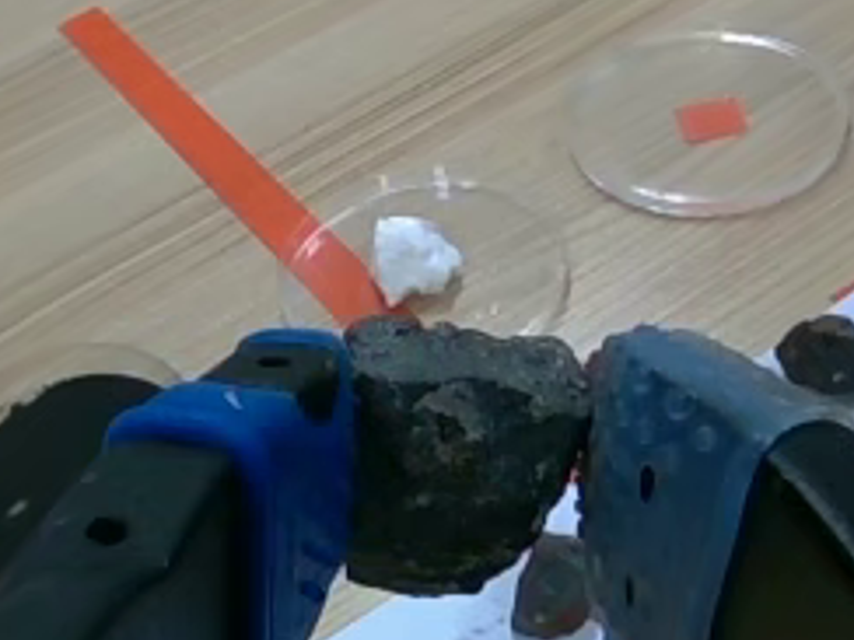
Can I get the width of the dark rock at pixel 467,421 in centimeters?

2.3 centimeters

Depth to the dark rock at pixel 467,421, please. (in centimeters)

14.3 centimeters

